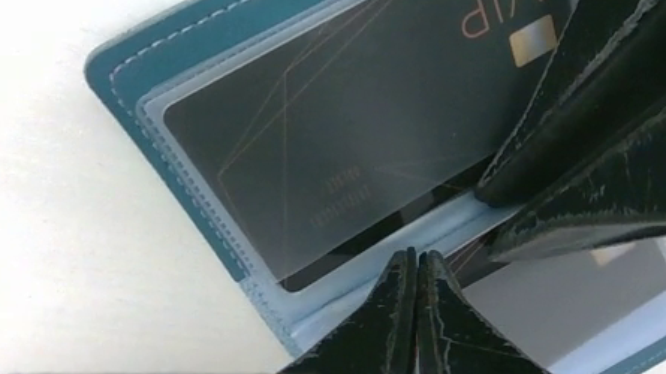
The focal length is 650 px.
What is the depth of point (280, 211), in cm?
13.8
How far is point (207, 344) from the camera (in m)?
0.15
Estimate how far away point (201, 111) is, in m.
0.12
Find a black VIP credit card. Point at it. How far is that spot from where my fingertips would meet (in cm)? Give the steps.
Where the fingertips would meet: at (416, 262), depth ≈ 15.0 cm
Black VIP credit card: at (344, 133), depth ≈ 13.7 cm
Ahead = object depth − fingertip depth = 13.7 − 15.0 = -1.3 cm
Right of the fingertips ≈ -1.5 cm
Down from the fingertips ≈ -2.8 cm
Distance = √(ahead² + right² + down²) = √((-1.3)² + (-1.5)² + (-2.8)²) = 3.4 cm
